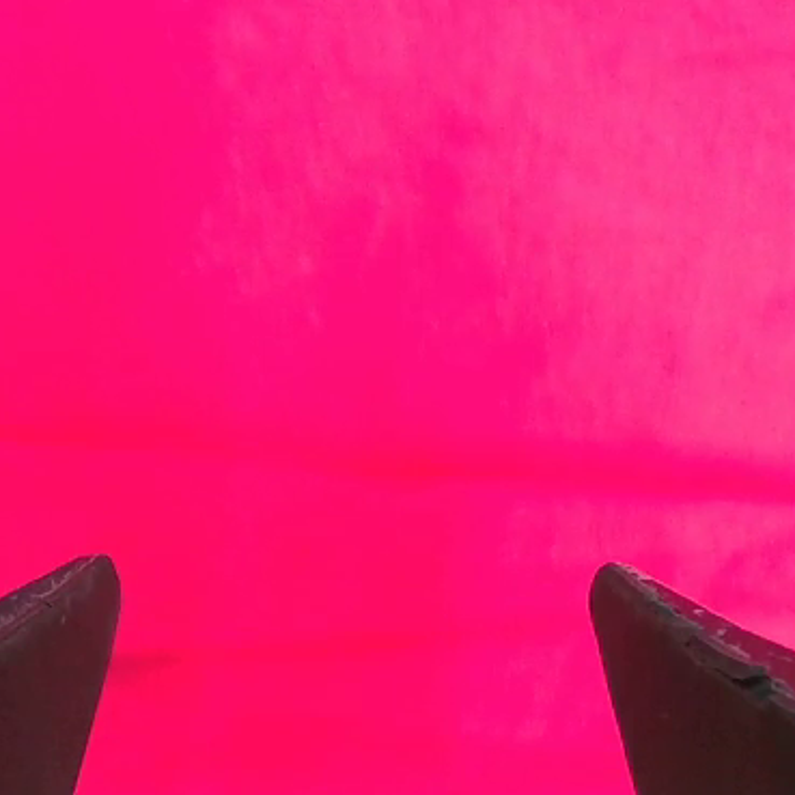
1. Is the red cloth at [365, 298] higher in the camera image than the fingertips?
yes
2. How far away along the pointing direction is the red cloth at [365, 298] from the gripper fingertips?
~11.2 cm
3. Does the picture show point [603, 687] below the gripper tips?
yes
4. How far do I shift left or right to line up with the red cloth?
0.1 cm to the right
